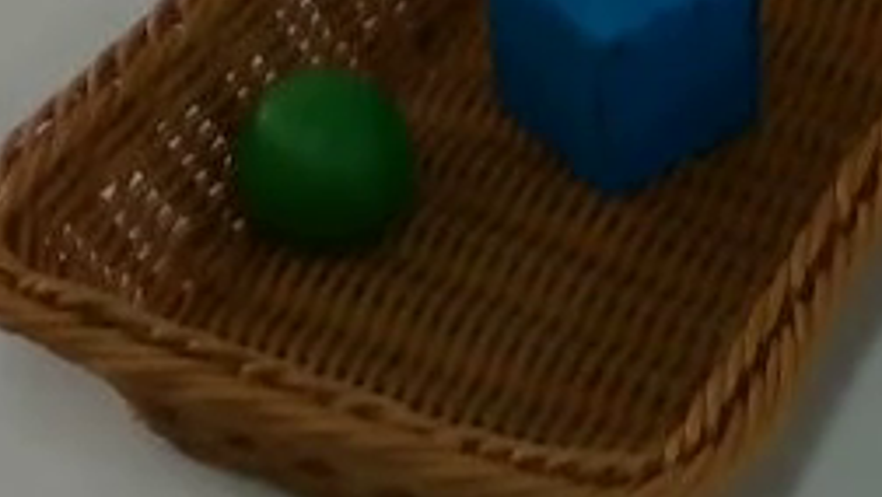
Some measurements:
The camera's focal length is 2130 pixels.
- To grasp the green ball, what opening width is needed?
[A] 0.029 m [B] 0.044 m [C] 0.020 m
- [B] 0.044 m
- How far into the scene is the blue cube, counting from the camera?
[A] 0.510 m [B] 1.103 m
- [A] 0.510 m
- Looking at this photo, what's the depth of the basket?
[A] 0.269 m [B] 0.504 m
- [B] 0.504 m
